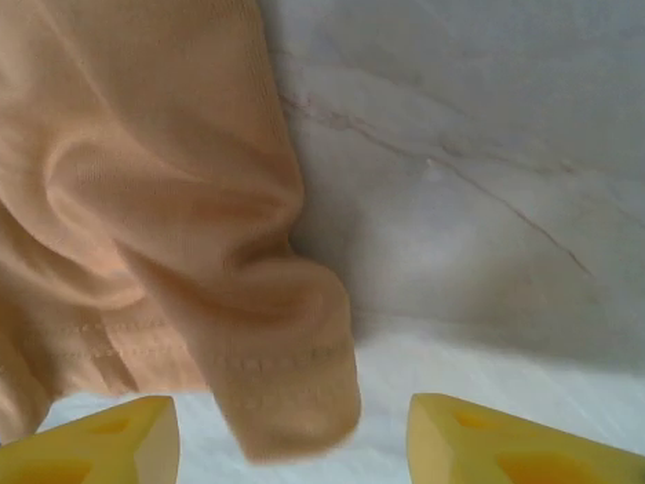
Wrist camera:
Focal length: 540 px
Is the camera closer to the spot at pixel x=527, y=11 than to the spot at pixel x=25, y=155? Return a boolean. True
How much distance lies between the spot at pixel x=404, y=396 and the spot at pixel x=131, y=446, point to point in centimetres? About 6.4 cm.
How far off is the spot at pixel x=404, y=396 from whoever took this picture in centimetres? About 11.9 cm.
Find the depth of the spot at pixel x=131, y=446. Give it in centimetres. About 7.2 cm.
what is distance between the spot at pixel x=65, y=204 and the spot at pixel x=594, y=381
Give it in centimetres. About 10.2 cm.
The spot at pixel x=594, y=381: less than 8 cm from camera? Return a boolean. False
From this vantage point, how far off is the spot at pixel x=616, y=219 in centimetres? About 8.1 cm.
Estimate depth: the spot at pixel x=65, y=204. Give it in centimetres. About 10.0 cm.
